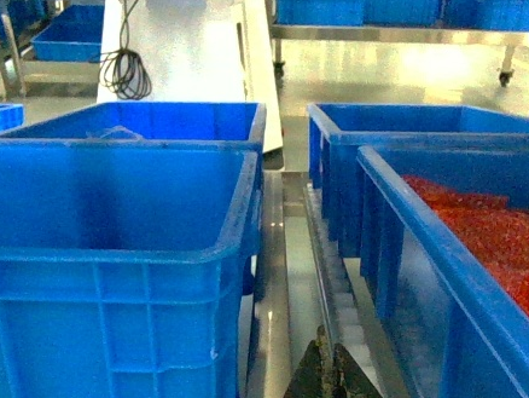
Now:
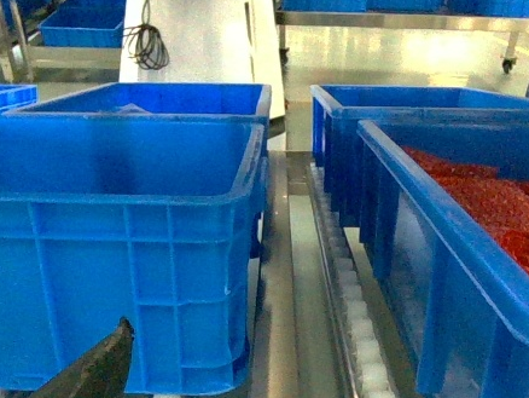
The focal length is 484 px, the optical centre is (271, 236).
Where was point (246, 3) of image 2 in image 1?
[238, 22]
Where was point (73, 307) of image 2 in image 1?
[38, 374]
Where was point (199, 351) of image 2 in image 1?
out of view
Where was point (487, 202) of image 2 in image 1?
[498, 238]
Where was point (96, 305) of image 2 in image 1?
[64, 372]
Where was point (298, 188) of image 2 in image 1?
[295, 209]
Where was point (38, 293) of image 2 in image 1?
out of view
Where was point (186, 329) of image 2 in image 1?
[168, 397]
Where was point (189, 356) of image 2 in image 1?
out of view
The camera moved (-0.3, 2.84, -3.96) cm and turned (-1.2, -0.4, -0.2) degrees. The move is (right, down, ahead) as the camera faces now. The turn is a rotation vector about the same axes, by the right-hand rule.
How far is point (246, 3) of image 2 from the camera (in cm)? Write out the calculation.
Match in image 1: (238, 22)
Lens distortion: small
Without the rotation = (238, 22) rotated by (1.2, 0.4, 0.2) degrees = (242, 10)
Parallax in y = 10 - 3 = 7 px, too small to triangulate
Depth by eye ≈ 128.8 cm
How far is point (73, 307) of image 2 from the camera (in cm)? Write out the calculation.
Match in image 1: (38, 374)
Lens distortion: small
Without the rotation = (38, 374) rotated by (1.2, 0.4, 0.2) degrees = (43, 362)
Parallax in y = 362 - 307 = 55 px
Pixels from centre = 362 - 236 = 126 px
Depth = (focal length × move down - pixels from centre × move ahead) / parallax = (484 × 2.84 - 126 × (-3.96)) / 55 = (1374.56 - (-498.96)) / 55 = 1873.52 / 55 = 34.1 cm
